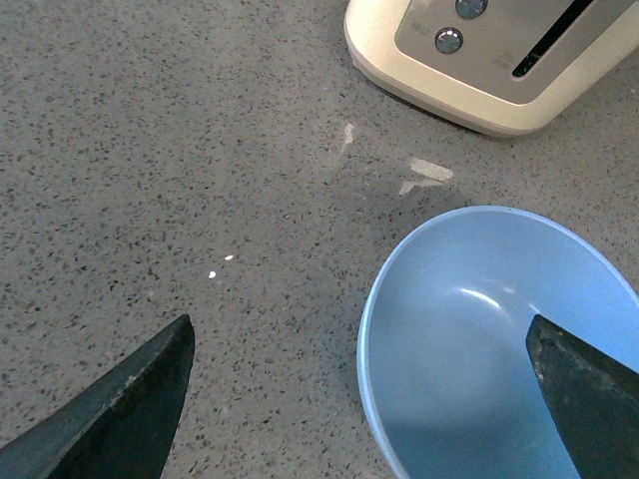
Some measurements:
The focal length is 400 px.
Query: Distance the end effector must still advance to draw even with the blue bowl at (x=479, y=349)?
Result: 75 millimetres
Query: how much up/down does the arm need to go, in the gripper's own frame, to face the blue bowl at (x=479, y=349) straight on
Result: 82 millimetres down
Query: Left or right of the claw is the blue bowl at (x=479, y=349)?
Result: Right
